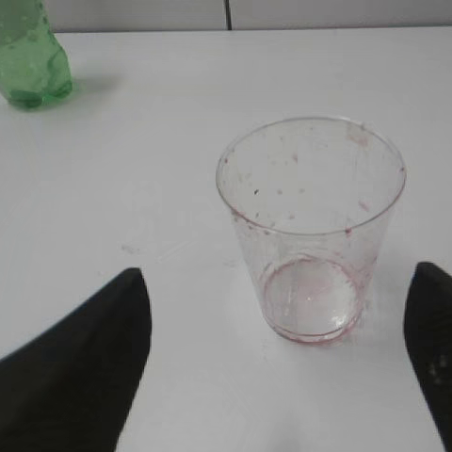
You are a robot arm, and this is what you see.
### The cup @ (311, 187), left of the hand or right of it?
Right.

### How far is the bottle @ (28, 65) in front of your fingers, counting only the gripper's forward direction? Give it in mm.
About 275 millimetres.

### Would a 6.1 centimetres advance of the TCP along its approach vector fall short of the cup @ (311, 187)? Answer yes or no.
Yes.

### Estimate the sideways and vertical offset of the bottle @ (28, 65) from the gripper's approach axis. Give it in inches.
7.4 inches to the left; 1.0 inches up.

